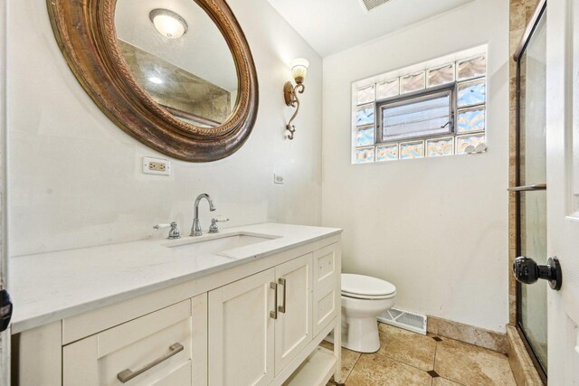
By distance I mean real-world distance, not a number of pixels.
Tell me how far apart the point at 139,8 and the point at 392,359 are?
7.74 feet

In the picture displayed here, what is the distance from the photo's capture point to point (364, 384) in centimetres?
134

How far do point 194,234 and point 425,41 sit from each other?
2.24 meters

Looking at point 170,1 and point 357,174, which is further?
point 357,174

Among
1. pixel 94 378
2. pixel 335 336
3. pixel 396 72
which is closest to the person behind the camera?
pixel 94 378

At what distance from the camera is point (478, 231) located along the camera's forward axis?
1688 millimetres

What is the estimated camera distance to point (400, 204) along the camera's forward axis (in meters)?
1.98

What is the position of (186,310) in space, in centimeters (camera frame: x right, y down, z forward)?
(-25, 29, 59)

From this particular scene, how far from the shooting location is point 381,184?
6.76ft

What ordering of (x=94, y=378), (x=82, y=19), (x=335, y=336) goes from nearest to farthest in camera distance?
(x=94, y=378) < (x=82, y=19) < (x=335, y=336)

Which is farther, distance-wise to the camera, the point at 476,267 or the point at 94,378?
the point at 476,267

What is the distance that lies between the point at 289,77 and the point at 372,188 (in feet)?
3.86

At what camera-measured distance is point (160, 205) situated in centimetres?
109

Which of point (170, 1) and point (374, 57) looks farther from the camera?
point (374, 57)

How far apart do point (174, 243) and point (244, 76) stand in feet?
3.57

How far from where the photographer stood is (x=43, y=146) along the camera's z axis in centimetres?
79

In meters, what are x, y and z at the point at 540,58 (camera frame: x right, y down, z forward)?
(1.28, -0.69, 1.21)

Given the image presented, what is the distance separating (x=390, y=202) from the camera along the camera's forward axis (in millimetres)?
2020

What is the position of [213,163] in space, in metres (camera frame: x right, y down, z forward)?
(-0.43, -0.17, 1.33)

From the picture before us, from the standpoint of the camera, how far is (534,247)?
1301 mm

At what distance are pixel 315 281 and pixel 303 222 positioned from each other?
95cm

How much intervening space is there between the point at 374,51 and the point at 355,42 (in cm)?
20

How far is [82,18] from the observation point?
86 centimetres
